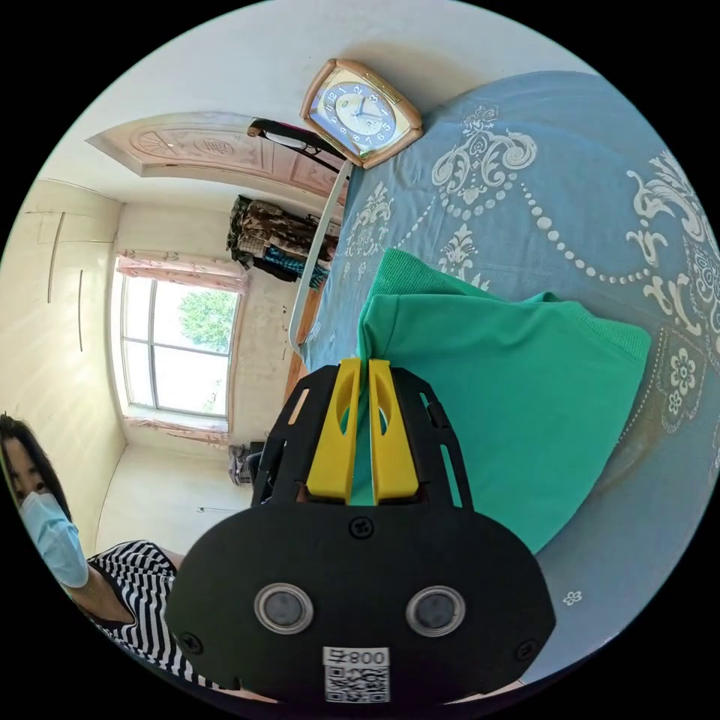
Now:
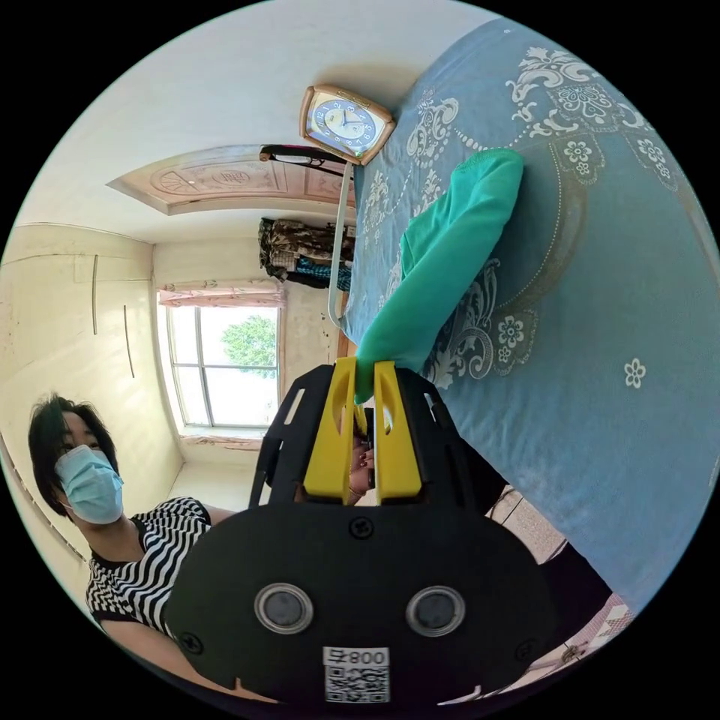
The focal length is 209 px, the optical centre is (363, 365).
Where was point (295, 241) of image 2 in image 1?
[269, 228]
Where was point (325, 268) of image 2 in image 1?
[296, 263]
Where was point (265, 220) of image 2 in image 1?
[241, 198]
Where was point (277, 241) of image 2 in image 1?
[249, 224]
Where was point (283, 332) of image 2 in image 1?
[240, 320]
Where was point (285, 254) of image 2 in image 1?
[255, 241]
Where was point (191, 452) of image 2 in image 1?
[134, 434]
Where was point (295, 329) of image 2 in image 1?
[253, 319]
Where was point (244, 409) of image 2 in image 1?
[190, 394]
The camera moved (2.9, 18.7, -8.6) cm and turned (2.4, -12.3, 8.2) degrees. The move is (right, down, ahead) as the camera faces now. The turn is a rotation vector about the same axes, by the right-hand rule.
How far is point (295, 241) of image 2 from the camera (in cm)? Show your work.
Match in image 1: (269, 228)
Lens distortion: too large to triangulate
Estimated depth ≈ 171.7 cm
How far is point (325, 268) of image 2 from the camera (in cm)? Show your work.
Match in image 1: (296, 263)
Lens distortion: too large to triangulate
Estimated depth ≈ 209.3 cm
